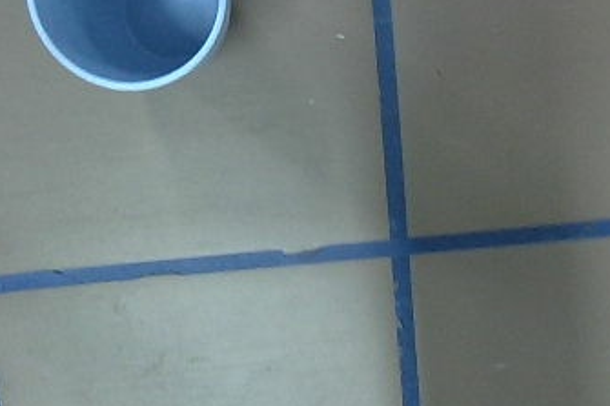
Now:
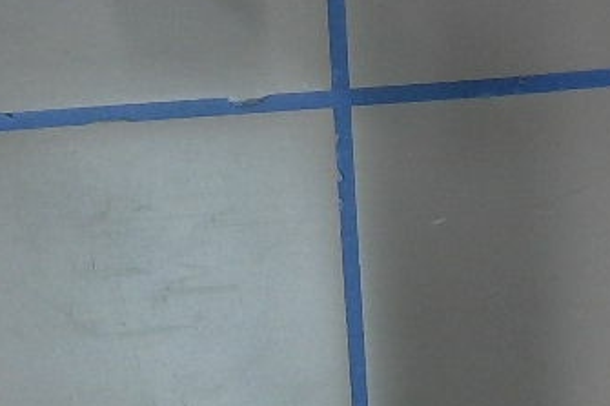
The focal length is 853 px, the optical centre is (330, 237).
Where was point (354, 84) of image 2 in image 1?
[412, 234]
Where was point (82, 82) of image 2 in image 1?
[132, 238]
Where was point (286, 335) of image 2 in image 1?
out of view
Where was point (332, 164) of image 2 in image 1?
[391, 313]
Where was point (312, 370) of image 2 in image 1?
out of view
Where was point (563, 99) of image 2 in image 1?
out of view
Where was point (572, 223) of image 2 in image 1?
out of view
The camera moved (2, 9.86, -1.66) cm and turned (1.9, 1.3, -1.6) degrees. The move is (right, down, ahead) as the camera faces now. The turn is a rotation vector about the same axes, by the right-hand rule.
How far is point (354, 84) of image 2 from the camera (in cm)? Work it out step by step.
Match in image 1: (412, 234)
Lens distortion: small
Without the rotation = (412, 234) rotated by (-1.9, -1.3, 1.6) degrees = (392, 264)
Shift in y = 264 - 84 = 180 px
Pixels from centre = 264 - 237 = 27 px
Depth = (focal length · move down - pixels from centre · move ahead) / shift = (853 · 9.86 - 27 · (-1.66)) / 180 = (8410.58 - (-44.82)) / 180 = 8455.4 / 180 = 47.0 cm
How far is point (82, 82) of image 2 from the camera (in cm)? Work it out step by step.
Match in image 1: (132, 238)
Lens distortion: small
Without the rotation = (132, 238) rotated by (-1.9, -1.3, 1.6) degrees = (111, 261)
Shift in y = 261 - 82 = 179 px
Pixels from centre = 261 - 237 = 24 px
Depth = (focal length · move down - pixels from centre · move ahead) / shift = (853 · 9.86 - 24 · (-1.66)) / 179 = (8410.58 - (-39.84)) / 179 = 8450.42 / 179 = 47.2 cm
